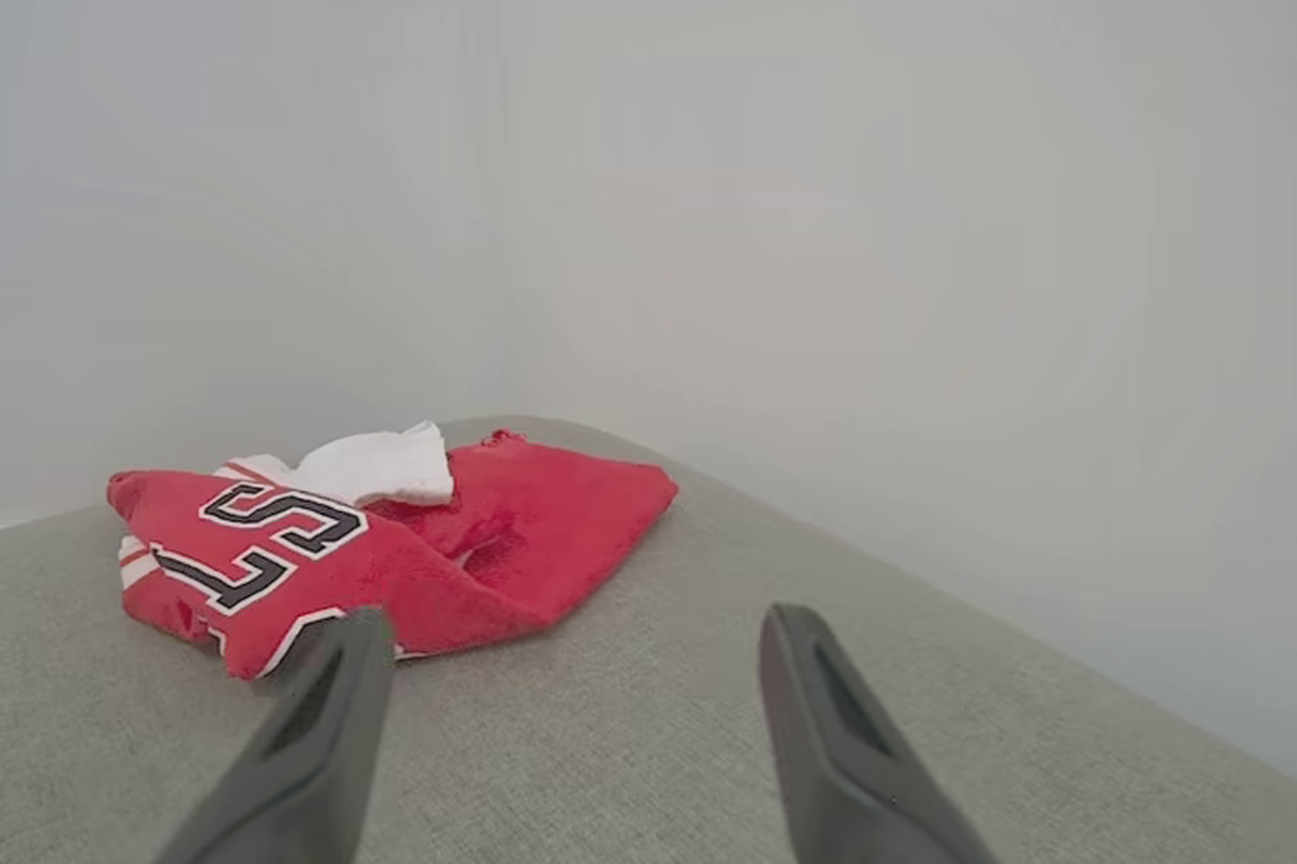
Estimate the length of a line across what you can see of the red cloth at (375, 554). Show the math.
Physical size ≈ 22.5 cm
Edge pixels: (124, 582), (650, 525)
Size in the image = √((650 - 124)² + (582 - 525)²) = 529 px
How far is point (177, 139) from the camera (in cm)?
78.4
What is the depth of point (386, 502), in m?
0.37
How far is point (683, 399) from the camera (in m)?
0.67
